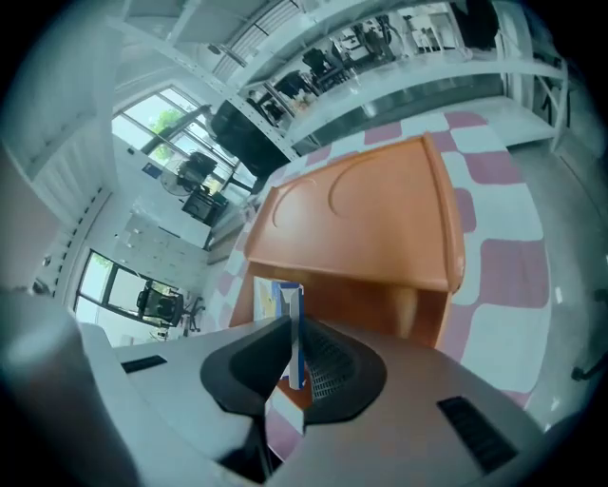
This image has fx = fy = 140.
As far as I can tell, the spot at pixel <213, 122> is 91.6 cm from the camera.
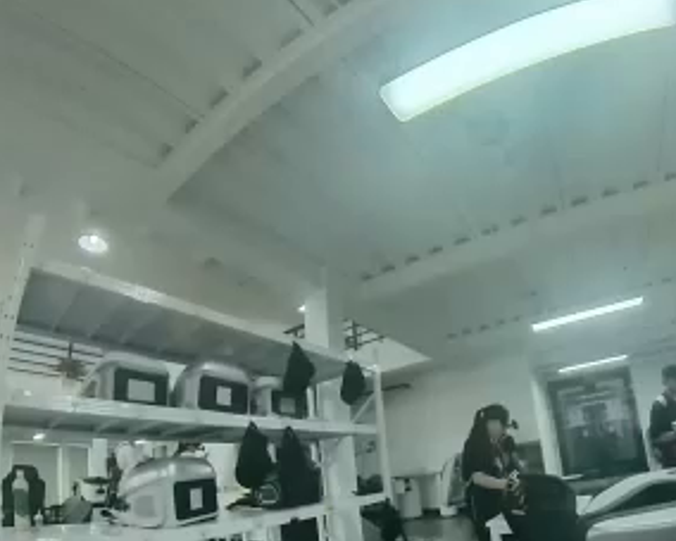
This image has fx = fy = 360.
As far as I can tell, the spot at pixel <315, 201> is 258.3 cm from the camera.
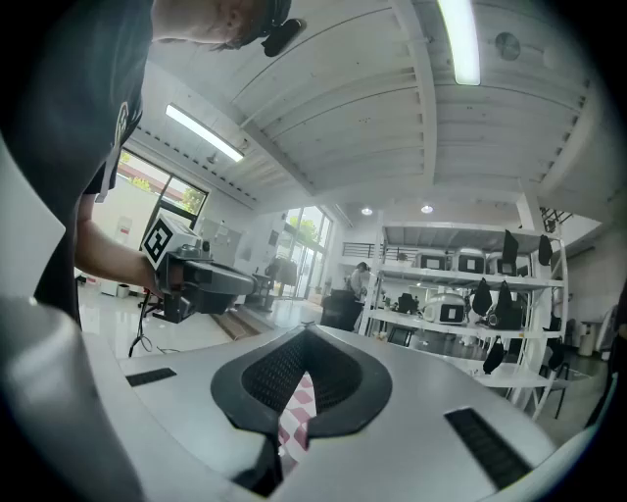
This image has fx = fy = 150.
As far as I can tell, the spot at pixel <307, 191> is 253.1 cm from the camera.
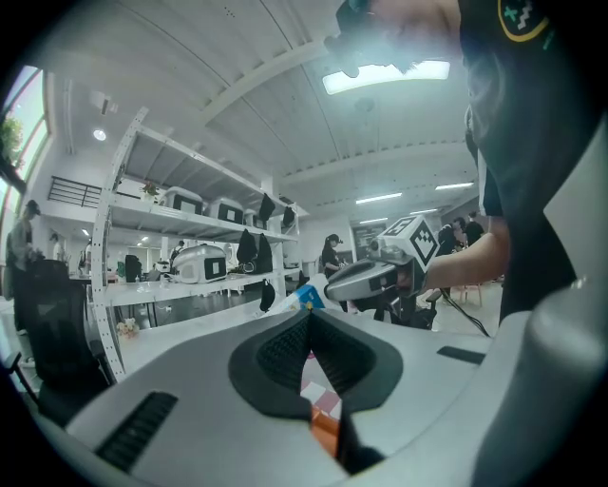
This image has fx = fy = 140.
As far as I can tell, the spot at pixel <241, 250> is 103.9 cm from the camera.
